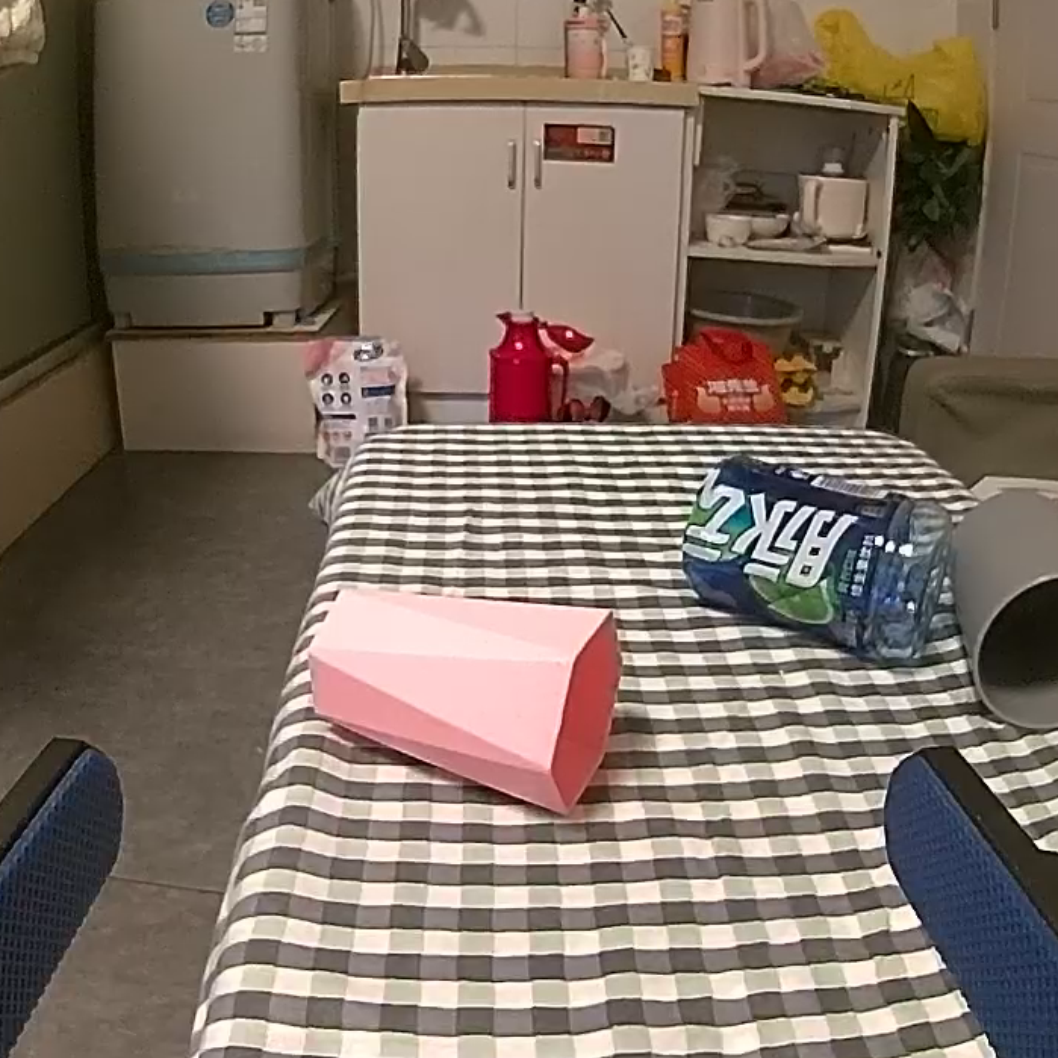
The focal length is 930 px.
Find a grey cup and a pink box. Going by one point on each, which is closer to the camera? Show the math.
Grey cup: pixel (1045, 621), depth ≈ 37.1 cm
Pink box: pixel (498, 695), depth ≈ 28.6 cm
Compare the depths: 28.6 < 37.1
Closer to the camera: pink box
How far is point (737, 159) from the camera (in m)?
2.07
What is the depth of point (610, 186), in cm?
193.1
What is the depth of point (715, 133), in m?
2.04
